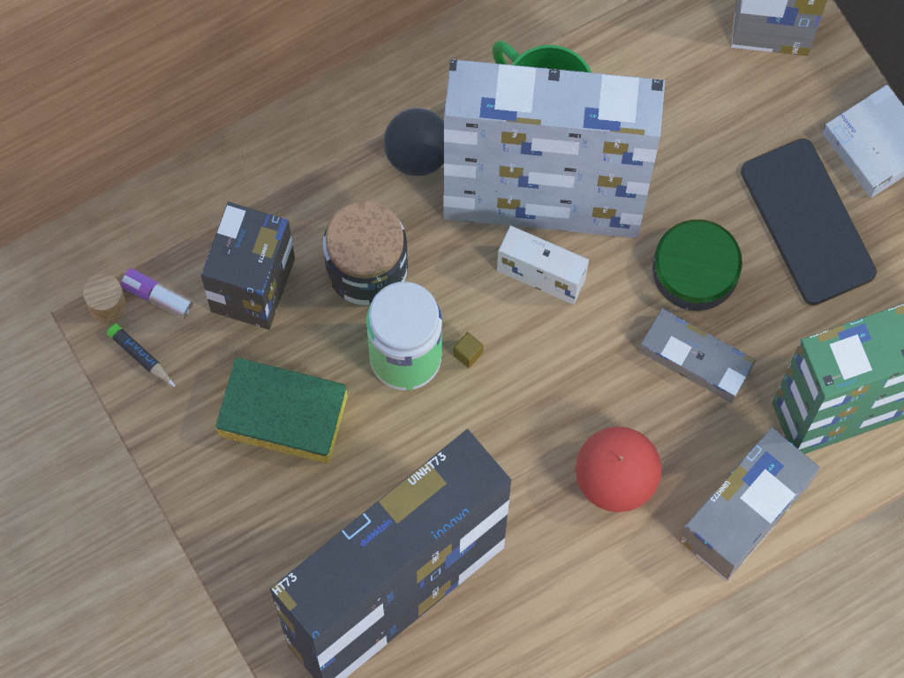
**Question:** Report the depth value at the cylinder seen at (104, 297).
**Answer:** 269 cm

**Question:** What's the distance to the jar seen at (404, 335) from the camera position?
**Answer:** 257 cm

**Question:** Quick one: depth of the sponge seen at (282, 410)?
**Answer:** 266 cm

**Question:** For this image, is the camera closer to the box seen at (749, 504) or not, when compared with the point at (48, 452)? (yes/no)
**Answer:** yes

**Question:** The point at (821, 265) is less than 100 cm from camera, true? (yes/no)
**Answer:** no

**Question:** Assess if the point at (482, 248) is at a larger distance from the camera than the point at (104, 51). (yes/no)
**Answer:** no

**Question:** what depth is the point at (242, 672) at
**Answer:** 340 cm

